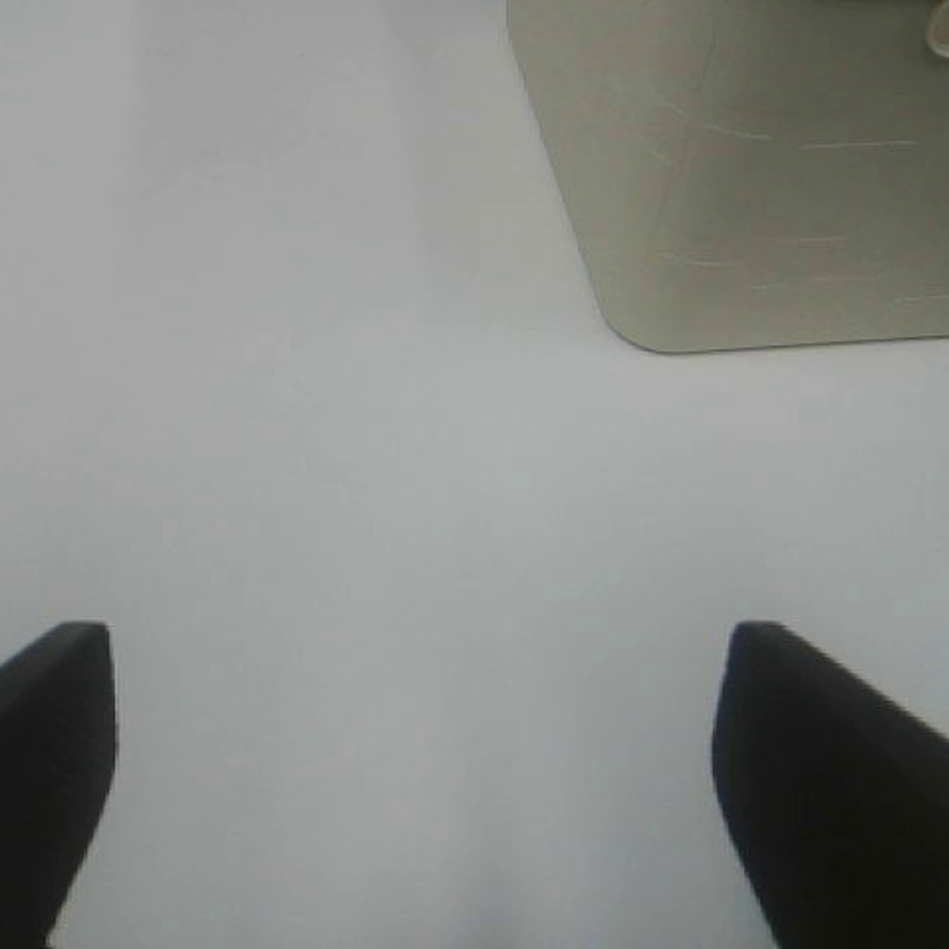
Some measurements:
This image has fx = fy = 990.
How far in front of the tool tip does the beige box @ x=773, y=175 sit along the approach axis, ignoring sideways offset?
A) 27 centimetres
B) 13 centimetres
Answer: A)
In which direction and by how much should the end effector translate sideways to align with the beige box @ x=773, y=175?
A) left by 14 centimetres
B) right by 14 centimetres
Answer: B)
Would the jaws have to travel up or down in the wrist-cam image to be aimed directly at the beige box @ x=773, y=175?
A) down
B) up
Answer: B)
